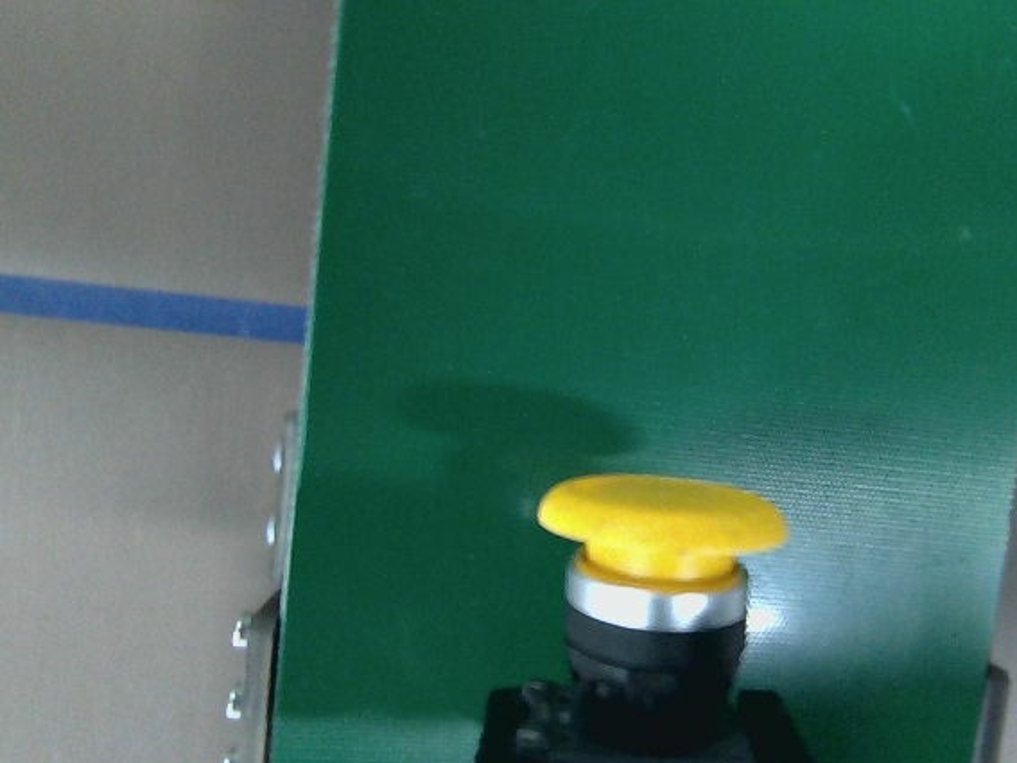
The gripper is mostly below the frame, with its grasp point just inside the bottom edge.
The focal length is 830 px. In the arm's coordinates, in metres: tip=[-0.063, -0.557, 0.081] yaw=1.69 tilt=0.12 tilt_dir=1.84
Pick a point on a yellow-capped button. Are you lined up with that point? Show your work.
Yellow-capped button: at (651, 530)
Going straight down, the gripper lands at: (642, 732)
Gap right in the image ≈ -0.003 m
Gap up in the image ≈ 0.045 m
Image right, in the arm's axes = (cos(yaw), sin(yaw)) = (cos(1.69), sin(1.69)) = (-0.119, 0.993)
Image up, in the arm's axes = (-sin(yaw), cos(yaw)) = (-0.993, -0.119)
Move = gap right · image right + gap up · image up = -0.003 · (-0.119, 0.993) + 0.045 · (-0.993, -0.119) = (-0.044, -0.008) m
Target = tip + move = (-0.063, -0.557) + (-0.044, -0.008) = (-0.107, -0.565) m
Distance to move = √((-0.044)² + (-0.008)²) = 0.045 m
Lined up (within 0.02 m)? 0.045 ≥ 0.02, so no
